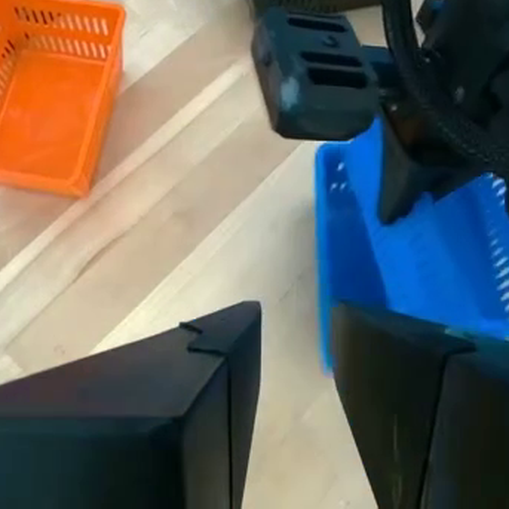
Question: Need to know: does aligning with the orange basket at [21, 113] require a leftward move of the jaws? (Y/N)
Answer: Y.

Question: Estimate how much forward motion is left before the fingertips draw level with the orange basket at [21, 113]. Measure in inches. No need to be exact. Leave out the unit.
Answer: 12

